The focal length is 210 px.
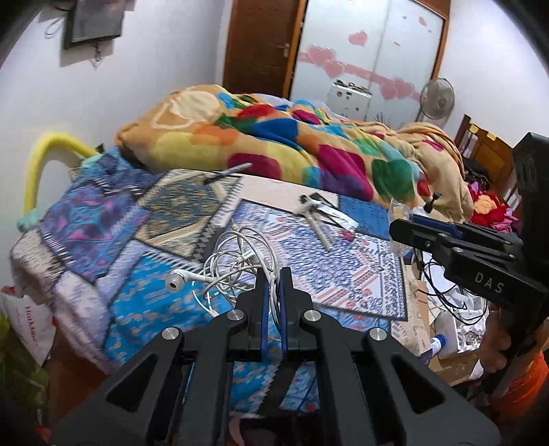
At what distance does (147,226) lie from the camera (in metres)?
0.33

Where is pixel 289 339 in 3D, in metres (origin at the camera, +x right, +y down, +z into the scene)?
(0.005, 0.043, 0.068)

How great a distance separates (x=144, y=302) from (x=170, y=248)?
99mm

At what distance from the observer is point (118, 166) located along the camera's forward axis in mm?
486

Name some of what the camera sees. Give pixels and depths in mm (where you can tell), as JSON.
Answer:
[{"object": "wrapper", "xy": [398, 213], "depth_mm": 161}, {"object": "tangled white earphone cable", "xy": [237, 260]}, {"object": "colourful blanket", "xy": [274, 137], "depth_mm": 561}, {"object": "pen", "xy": [226, 171], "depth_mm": 464}, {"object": "wardrobe", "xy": [371, 51]}, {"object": "white packet", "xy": [342, 218], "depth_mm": 395}]

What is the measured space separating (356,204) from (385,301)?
0.761ft

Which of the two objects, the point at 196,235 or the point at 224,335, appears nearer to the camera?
the point at 224,335

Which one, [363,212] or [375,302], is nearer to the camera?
[375,302]

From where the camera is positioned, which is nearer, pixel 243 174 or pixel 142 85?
pixel 243 174

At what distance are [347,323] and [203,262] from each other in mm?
224

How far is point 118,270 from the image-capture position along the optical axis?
252mm

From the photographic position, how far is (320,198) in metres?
0.44

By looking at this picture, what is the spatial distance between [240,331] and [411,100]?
8.317ft

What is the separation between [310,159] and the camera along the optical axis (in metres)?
0.52

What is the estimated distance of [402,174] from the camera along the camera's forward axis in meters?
0.50

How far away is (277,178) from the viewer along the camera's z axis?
52.0cm

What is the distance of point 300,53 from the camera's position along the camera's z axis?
5.034 feet

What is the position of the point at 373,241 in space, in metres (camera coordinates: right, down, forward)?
(0.191, 0.038, 0.374)
